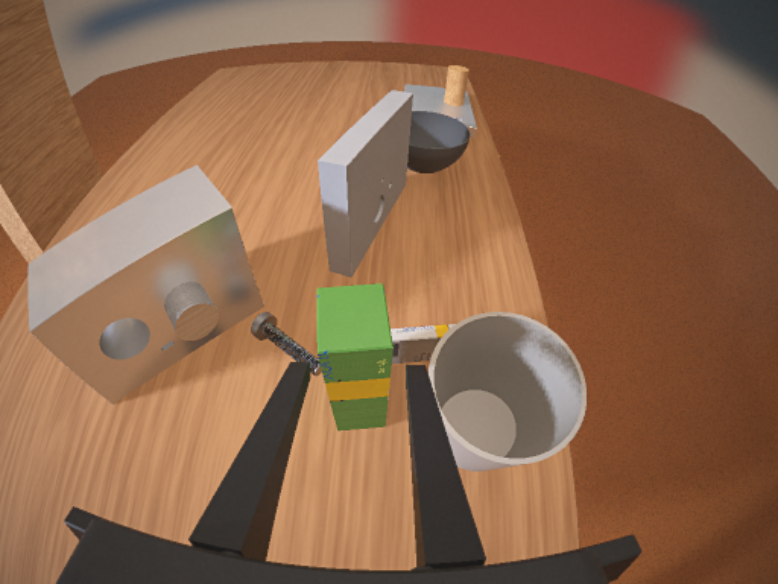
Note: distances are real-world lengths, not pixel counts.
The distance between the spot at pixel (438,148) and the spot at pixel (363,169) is 23.5 centimetres.
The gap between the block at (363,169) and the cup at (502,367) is 12.3 centimetres.
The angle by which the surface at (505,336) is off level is 80°.
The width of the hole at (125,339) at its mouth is 4.1 centimetres.
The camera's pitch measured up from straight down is 39°.
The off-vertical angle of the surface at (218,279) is 0°.
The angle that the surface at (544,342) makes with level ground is 79°.
